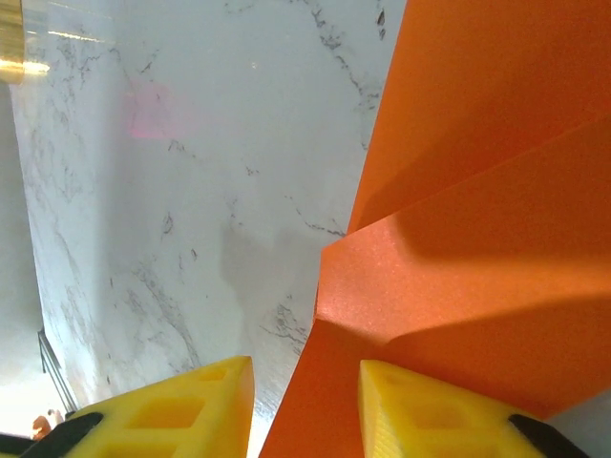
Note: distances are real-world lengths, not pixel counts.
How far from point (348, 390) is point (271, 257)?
46 mm

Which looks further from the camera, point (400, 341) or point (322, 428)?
point (322, 428)

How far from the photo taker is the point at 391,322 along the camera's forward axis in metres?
0.083

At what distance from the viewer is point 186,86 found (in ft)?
0.471

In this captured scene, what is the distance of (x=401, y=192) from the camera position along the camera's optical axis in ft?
0.261

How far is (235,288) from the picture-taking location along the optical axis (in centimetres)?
13.9

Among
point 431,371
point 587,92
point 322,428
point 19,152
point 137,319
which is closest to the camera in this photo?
point 587,92

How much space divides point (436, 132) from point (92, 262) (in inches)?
11.60

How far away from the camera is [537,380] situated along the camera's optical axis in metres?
0.062

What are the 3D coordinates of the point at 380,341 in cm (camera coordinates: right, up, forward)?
(1.7, -2.5, 8.6)

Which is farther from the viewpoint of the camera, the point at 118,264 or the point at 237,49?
the point at 118,264

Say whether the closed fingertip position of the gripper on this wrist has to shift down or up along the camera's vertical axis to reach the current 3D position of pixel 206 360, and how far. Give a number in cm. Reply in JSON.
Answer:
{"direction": "down", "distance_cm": 2.1}

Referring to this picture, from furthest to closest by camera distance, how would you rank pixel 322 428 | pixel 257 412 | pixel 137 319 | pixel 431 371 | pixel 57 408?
pixel 57 408 → pixel 137 319 → pixel 257 412 → pixel 322 428 → pixel 431 371

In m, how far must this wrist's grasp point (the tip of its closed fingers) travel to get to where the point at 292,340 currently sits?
0.025

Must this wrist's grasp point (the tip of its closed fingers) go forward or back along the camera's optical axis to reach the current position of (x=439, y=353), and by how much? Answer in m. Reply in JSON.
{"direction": "back", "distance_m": 0.018}

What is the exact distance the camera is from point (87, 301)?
1.066 ft

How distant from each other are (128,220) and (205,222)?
0.301ft

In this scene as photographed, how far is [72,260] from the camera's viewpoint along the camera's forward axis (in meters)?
0.347

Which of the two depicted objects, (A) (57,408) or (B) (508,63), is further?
(A) (57,408)

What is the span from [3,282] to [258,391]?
2.014ft

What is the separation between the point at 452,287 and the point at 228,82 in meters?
0.095

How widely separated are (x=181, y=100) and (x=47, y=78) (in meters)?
0.248

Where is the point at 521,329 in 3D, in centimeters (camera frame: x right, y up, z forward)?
(3.6, -1.6, 6.2)

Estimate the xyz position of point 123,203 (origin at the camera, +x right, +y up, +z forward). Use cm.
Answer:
(-10.5, 1.7, 21.7)

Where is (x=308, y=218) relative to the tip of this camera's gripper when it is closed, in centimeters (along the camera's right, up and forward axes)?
(0.0, 4.0, 1.1)

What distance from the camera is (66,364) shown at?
471 mm

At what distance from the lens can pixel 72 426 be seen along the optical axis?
0.061 m
